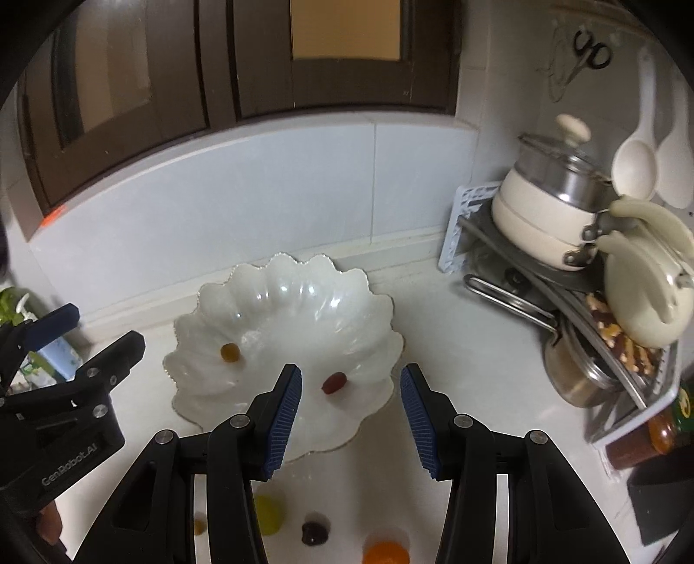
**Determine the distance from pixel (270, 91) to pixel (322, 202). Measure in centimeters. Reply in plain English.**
Taking depth into account, pixel (270, 91) and pixel (322, 202) are 18.4 cm apart.

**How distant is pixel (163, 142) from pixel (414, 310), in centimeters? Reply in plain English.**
As the crow flies, pixel (414, 310) to pixel (163, 142) is 45.9 cm.

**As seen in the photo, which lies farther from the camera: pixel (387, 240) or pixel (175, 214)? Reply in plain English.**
Of pixel (387, 240) and pixel (175, 214), the one sitting further away is pixel (387, 240).

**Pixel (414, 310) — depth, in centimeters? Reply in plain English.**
The distance between the camera and pixel (414, 310) comes out to 40.5 cm.

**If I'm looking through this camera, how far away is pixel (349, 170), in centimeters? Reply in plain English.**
The photo places pixel (349, 170) at a depth of 33.6 cm.

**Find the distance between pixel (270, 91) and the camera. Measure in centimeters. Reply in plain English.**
Pixel (270, 91) appears at a camera distance of 27.2 cm.

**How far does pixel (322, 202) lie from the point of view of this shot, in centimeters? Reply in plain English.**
Pixel (322, 202) is at a depth of 35.8 cm.

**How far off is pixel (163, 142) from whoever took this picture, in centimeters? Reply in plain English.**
Pixel (163, 142) appears at a camera distance of 26.1 cm.

